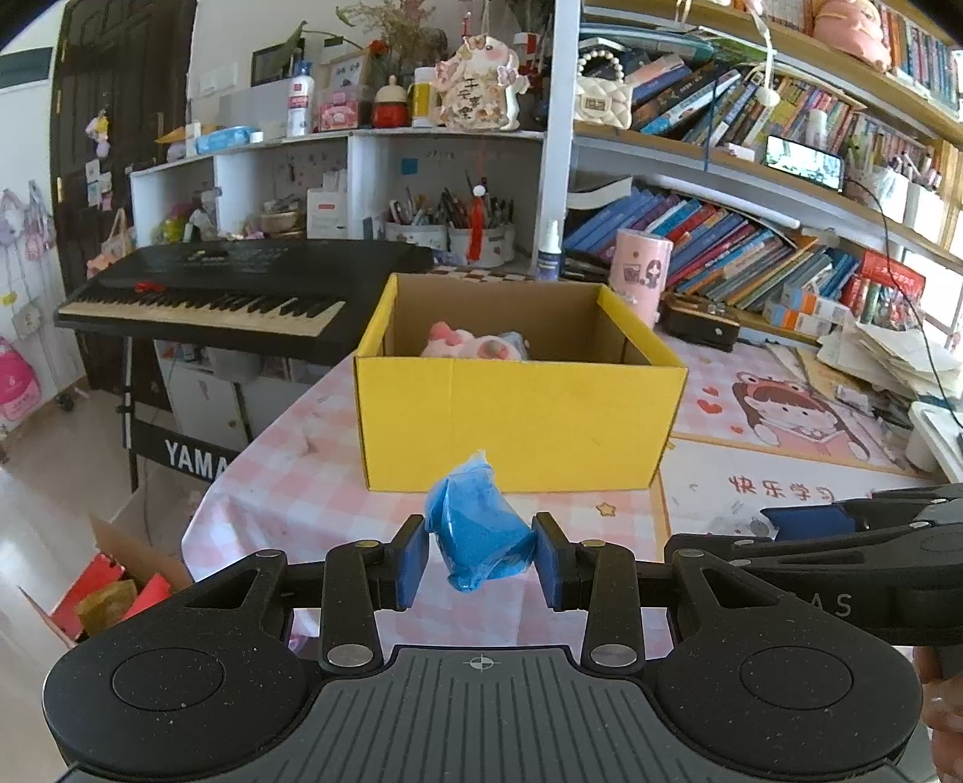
Input: Is the open yellow cardboard box at [518, 416] supposed to come closer to the camera or go farther from the camera to get to the black keyboard at [241, 283]?
Output: farther
Input: Measured from the black keyboard at [241, 283], is the crumpled blue packet up or down in the camera frame?
Output: down
Input: What displacement of the open yellow cardboard box at [518, 416], in camera-frame left/right, up/down and forward/back, would make it coincide with the crumpled blue packet at [479, 530]? In millimetres, please.
Output: 25 to the left / 34 down / 177 back
Input: Which way across the photo must the black keyboard at [241, 283] be dragged so that it reaches the open yellow cardboard box at [518, 416]? Answer right or left.
Output: right
